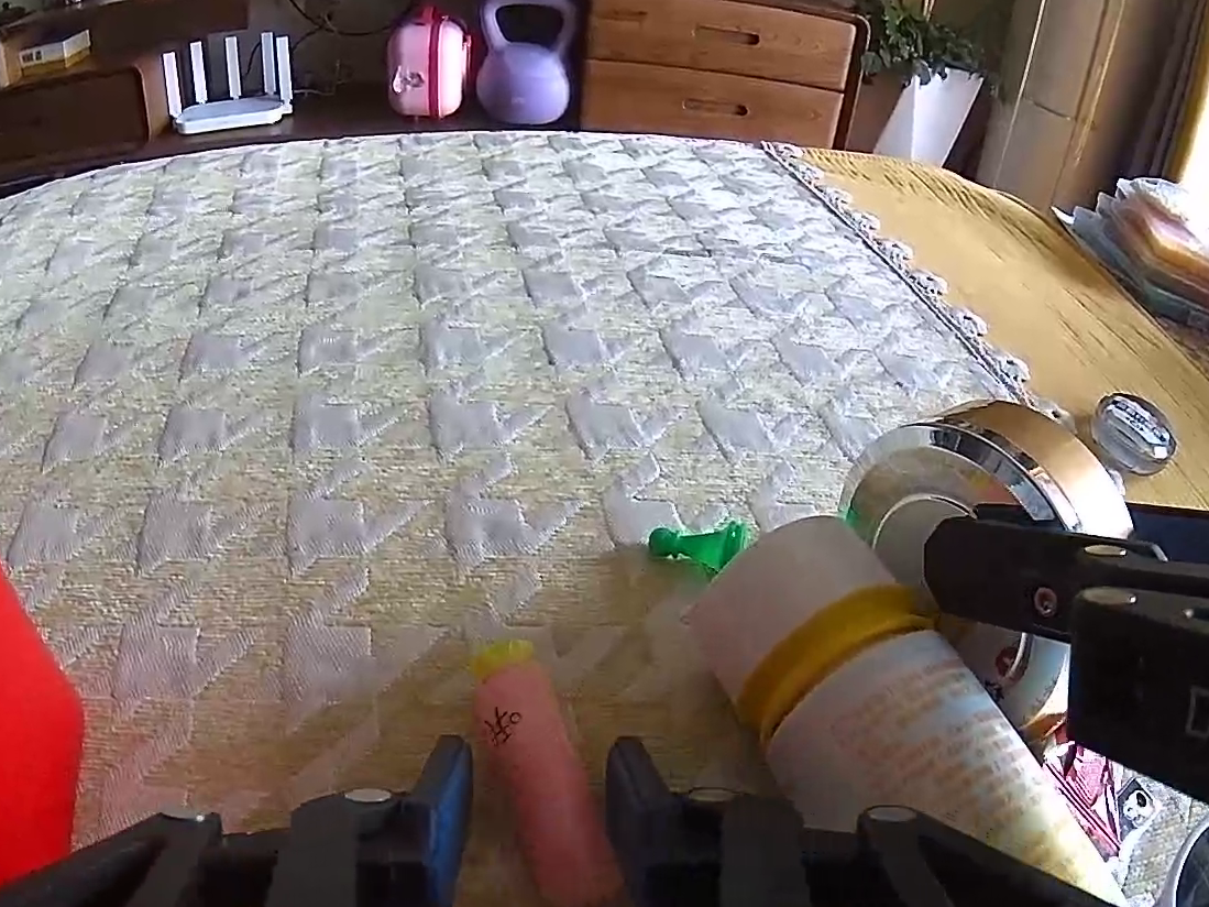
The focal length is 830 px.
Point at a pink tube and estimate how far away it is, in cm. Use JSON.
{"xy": [561, 837], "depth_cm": 14.9}
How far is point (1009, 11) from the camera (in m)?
1.244
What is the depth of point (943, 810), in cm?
12.3
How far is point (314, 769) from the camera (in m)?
0.168
